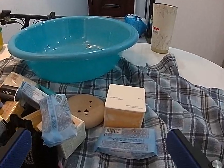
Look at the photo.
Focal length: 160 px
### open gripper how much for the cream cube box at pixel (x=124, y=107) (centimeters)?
The true width of the cream cube box at pixel (x=124, y=107) is 6.0 centimeters.

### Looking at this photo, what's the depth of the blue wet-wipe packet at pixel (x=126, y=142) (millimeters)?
From the viewpoint of this photo, the blue wet-wipe packet at pixel (x=126, y=142) is 207 millimeters away.

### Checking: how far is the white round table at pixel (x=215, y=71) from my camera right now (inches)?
The white round table at pixel (x=215, y=71) has a depth from the camera of 16.8 inches.

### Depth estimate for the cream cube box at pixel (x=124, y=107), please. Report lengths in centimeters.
Looking through the camera, the cream cube box at pixel (x=124, y=107) is about 22.2 centimeters away.

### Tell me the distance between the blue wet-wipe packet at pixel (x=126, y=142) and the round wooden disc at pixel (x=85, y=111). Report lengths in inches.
Taking depth into account, the blue wet-wipe packet at pixel (x=126, y=142) and the round wooden disc at pixel (x=85, y=111) are 4.0 inches apart.

